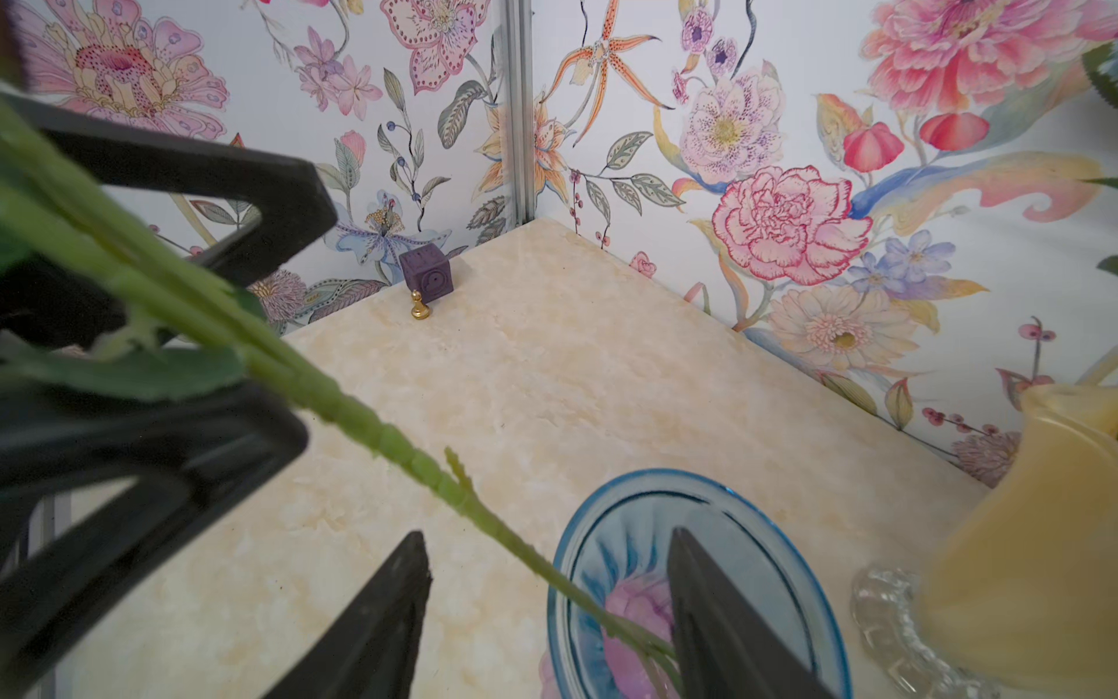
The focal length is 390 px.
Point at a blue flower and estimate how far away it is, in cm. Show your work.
Position in the image: (917, 258)
Edges: (913, 234), (925, 278)
Apparent span = √((925 - 913)² + (278 - 234)²) = 46 px
Real span ≈ 4.1 cm
Distance from the camera = focal length · real span / apparent span = 390 · 4.1 / 46 = 34.8 cm
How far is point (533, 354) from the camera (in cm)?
52.1
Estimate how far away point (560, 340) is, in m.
0.54
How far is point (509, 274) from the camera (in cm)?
63.9
